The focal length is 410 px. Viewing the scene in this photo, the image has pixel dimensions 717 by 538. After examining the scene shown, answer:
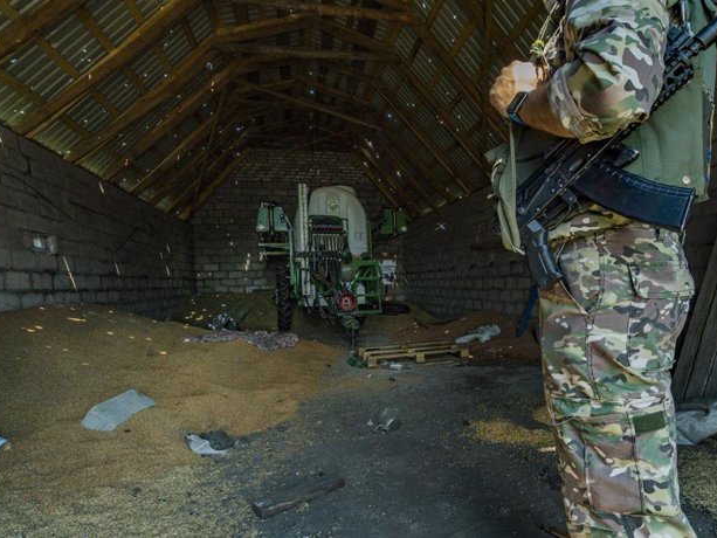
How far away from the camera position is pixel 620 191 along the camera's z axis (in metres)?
1.04

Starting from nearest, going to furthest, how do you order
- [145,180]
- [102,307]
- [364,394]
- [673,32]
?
[673,32]
[364,394]
[102,307]
[145,180]

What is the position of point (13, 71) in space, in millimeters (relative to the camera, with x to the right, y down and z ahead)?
(-3148, -1801, 3873)

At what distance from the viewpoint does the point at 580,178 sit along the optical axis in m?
1.12

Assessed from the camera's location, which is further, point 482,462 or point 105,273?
point 105,273

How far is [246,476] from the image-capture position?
2079 millimetres

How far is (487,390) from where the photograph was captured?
342 centimetres

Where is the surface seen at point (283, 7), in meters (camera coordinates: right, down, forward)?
(-0.95, -3.32, 5.28)

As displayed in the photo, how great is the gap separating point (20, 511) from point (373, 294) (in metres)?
5.02

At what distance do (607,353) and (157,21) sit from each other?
5290 millimetres

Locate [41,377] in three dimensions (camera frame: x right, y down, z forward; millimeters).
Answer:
(-2290, 783, 3062)

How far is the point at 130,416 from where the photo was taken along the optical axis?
2.68 meters

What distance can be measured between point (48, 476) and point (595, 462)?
2330mm

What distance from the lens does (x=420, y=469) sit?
2.05 meters

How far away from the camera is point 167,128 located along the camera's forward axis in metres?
6.40

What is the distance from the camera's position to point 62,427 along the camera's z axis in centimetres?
248

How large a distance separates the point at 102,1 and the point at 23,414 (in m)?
3.75

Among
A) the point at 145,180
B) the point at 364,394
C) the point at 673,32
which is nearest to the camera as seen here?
the point at 673,32

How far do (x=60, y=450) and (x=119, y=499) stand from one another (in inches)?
27.1

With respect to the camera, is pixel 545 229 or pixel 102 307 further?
pixel 102 307

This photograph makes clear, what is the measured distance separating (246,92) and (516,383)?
7315mm

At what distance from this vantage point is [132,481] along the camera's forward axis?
1.99m
